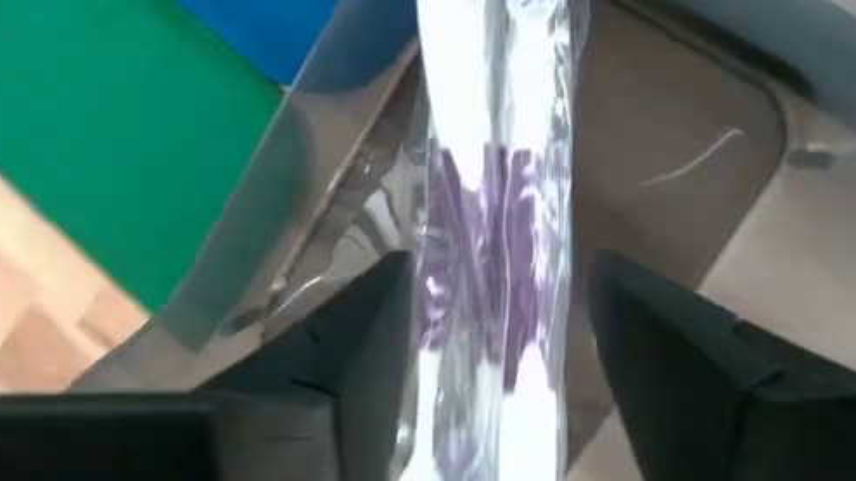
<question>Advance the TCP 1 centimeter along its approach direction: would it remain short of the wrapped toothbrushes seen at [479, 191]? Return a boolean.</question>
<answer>True</answer>
